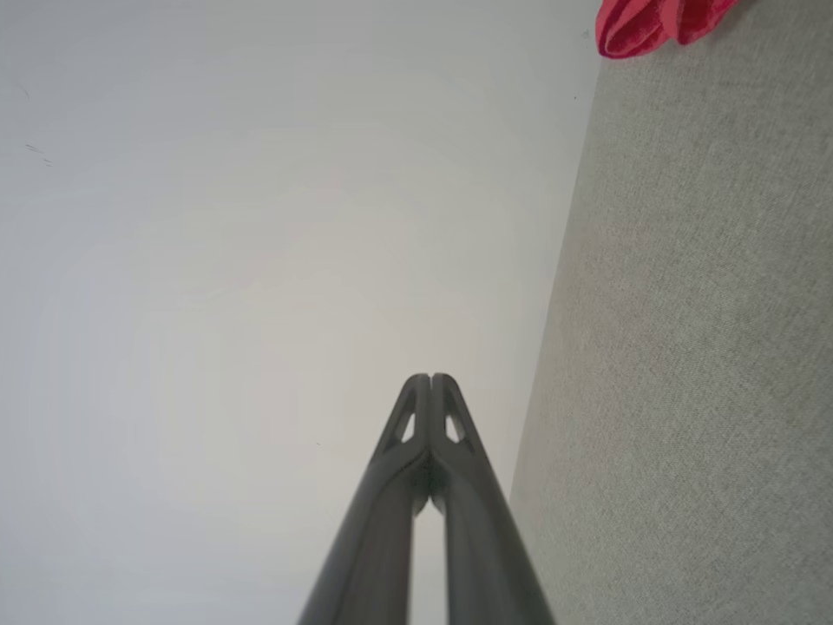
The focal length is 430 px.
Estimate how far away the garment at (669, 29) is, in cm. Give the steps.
Actual size ~ 5.3 cm
Edge pixels: (595, 29), (711, 29)
Size in pixels = 711 - 595 = 116 px
Distance = focal length * actual size / size in pixels = 430 * 5.3 / 116 = 19.6 cm
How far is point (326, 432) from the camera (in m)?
0.765
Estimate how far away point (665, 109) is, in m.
0.219
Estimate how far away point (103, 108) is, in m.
0.487
